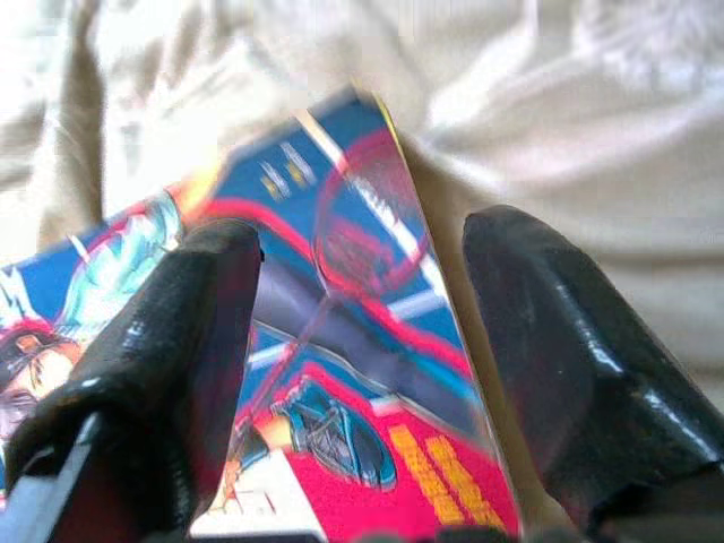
How far away from the viewer does the book located at (352, 304) sit (cm)? Format: JSON
Answer: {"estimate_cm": 14.1}
Distance of the surface at (156, 179) from the lens (cm)? Format: JSON
Answer: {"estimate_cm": 20.4}
How far off is the surface at (139, 309) from whoever took this picture (cm)? Format: JSON
Answer: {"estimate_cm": 6.1}
Need depth of the surface at (257, 467) from the camera. In cm, please. Format: JSON
Answer: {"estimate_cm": 14.2}
Between the surface at (139, 309) and the book located at (352, 304), how far is it (cm)? Format: JSON
Answer: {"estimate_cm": 8.4}
